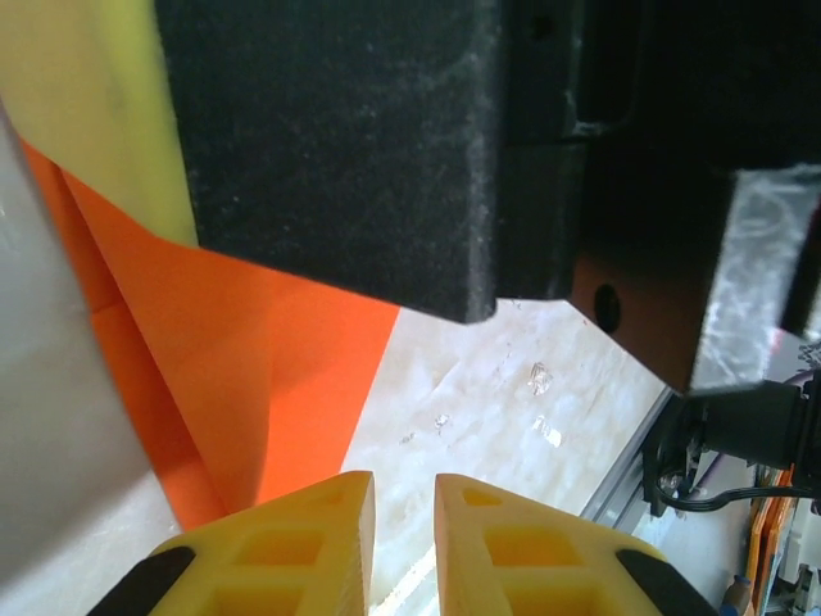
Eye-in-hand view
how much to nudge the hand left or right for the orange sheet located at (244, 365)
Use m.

0.035 m to the left or so.

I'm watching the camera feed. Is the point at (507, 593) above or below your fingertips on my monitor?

The point at (507, 593) appears below the fingertips in the picture.

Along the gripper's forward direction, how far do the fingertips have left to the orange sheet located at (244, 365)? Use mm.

I'd say 25 mm.

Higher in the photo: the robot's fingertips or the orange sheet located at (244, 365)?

In the photo, the orange sheet located at (244, 365) appears higher than the robot's fingertips.

